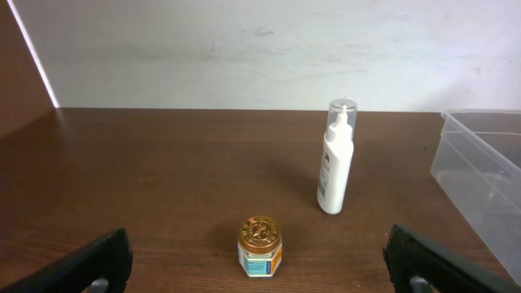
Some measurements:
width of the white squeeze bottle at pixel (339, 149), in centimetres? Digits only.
3.2
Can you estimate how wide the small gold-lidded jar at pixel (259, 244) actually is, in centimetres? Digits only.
4.3
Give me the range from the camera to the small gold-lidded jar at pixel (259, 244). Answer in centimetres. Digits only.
24.8
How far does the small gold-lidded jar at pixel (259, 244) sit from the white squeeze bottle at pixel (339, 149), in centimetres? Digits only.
13.5
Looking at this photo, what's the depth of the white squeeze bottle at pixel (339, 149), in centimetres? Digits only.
29.6
